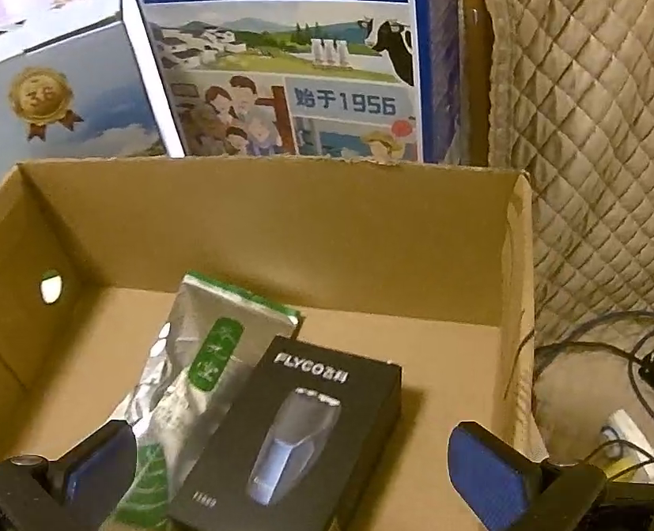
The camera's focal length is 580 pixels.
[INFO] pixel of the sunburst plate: not in the image
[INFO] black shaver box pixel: <295, 446>
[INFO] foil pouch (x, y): <200, 375>
